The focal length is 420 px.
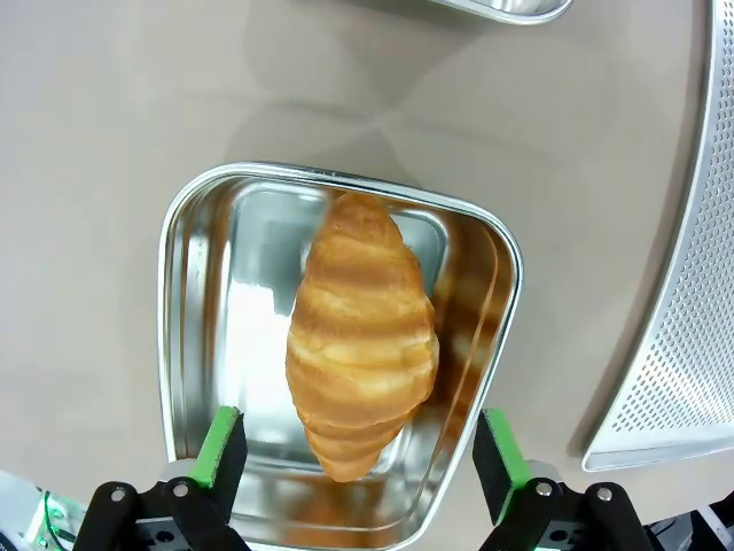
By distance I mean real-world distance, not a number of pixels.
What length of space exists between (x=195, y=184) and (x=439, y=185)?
0.107 metres

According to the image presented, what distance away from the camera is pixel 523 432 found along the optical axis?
24.3cm

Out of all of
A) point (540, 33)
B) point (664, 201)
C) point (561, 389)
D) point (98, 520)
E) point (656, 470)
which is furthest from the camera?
point (656, 470)

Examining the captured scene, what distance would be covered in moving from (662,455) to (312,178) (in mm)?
349

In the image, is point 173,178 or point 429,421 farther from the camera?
point 429,421

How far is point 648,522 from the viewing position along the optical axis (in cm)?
33.1

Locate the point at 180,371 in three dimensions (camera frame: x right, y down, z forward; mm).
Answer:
(-77, 36, 157)

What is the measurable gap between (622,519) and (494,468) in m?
0.042

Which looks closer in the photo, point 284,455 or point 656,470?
point 284,455

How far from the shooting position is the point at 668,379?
241 millimetres

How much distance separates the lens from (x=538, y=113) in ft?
0.558

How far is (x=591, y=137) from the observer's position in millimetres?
176

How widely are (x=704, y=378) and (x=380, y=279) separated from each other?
11.47 inches

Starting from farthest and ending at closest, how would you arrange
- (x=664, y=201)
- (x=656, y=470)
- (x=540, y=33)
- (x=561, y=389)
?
1. (x=656, y=470)
2. (x=561, y=389)
3. (x=664, y=201)
4. (x=540, y=33)

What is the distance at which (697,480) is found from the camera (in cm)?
31.5

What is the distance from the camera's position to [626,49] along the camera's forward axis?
15.8cm

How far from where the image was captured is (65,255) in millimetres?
176

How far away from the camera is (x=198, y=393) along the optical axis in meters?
0.182

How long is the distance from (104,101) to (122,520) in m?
0.172

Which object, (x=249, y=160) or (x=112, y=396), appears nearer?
(x=249, y=160)

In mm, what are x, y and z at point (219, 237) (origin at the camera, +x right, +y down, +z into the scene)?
(-65, -20, 172)

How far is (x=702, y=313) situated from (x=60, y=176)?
0.399 m

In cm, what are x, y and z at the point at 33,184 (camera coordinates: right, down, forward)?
(-17.2, -5.1, 16.0)
